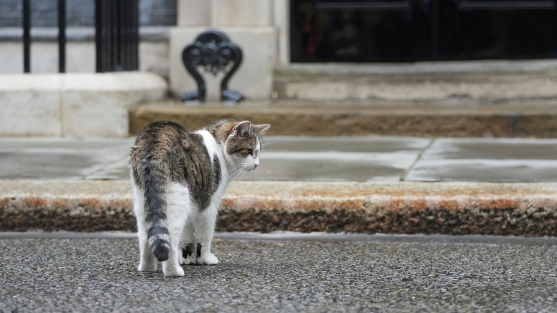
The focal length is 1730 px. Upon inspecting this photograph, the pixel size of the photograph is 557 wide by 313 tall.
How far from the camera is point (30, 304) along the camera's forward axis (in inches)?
236

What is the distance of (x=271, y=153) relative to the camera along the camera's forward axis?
1257 cm

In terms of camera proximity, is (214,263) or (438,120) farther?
(438,120)

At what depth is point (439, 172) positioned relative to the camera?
416 inches

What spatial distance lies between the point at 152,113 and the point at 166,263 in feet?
25.5

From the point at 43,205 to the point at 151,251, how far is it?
2316mm

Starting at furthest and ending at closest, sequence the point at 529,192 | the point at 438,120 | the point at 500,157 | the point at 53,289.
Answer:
the point at 438,120 > the point at 500,157 > the point at 529,192 > the point at 53,289

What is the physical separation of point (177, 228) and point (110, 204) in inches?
88.6

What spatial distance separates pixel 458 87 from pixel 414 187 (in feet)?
21.4

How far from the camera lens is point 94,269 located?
726cm

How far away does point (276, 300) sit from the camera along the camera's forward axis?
615 cm

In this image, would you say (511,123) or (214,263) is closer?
(214,263)

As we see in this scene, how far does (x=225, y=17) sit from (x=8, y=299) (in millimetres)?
10071

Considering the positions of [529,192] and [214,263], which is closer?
[214,263]

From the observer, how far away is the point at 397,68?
16187 millimetres

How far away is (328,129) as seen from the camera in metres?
14.4

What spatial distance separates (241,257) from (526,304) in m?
2.06

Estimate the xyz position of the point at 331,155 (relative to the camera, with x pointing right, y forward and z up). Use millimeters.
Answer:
(372, 12234, 5)

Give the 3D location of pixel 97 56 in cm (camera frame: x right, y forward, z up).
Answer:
(-159, 1520, 88)

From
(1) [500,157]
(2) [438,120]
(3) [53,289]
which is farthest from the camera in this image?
(2) [438,120]

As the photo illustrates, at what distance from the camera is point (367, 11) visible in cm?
1637

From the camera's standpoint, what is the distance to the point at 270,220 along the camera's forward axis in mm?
8937

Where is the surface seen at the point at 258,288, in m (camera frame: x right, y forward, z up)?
(-0.07, 6.52, -0.50)
